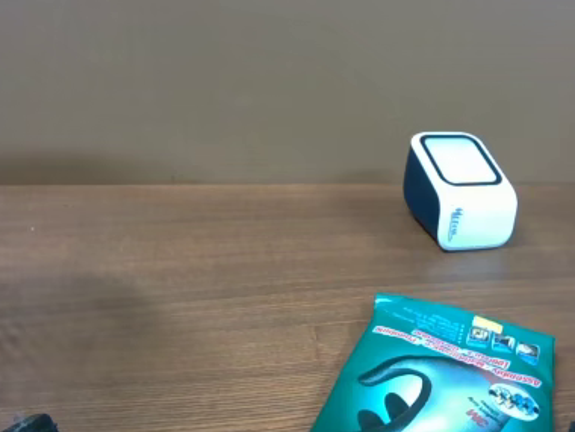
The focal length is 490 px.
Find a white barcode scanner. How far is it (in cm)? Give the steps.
Pixel: (459, 191)
Opposite edges: (404, 191), (515, 191)
Span in pixels = 515 - 404 = 111 px
True span: about 11.4 cm
Depth = focal length * true span / span in pixels = 490 * 11.4 / 111 = 50.3 cm
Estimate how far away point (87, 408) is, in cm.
29.9
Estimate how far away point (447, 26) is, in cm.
55.0
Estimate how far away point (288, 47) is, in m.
0.532
